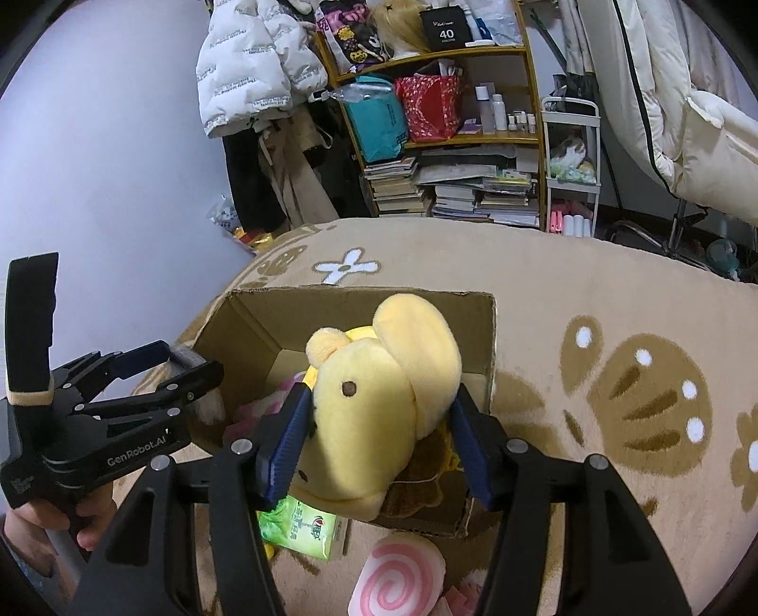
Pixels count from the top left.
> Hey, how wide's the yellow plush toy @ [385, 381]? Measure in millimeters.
Roughly 49 millimeters.
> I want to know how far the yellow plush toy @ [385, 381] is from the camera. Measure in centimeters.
Roughly 9.9 centimeters from the viewpoint.
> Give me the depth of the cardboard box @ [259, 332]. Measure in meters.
Close to 0.307 meters.
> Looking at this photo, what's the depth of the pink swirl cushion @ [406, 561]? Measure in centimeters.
Approximately 13.5 centimeters.
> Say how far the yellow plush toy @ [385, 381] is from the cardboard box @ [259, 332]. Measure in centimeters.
Roughly 24.8 centimeters in a straight line.
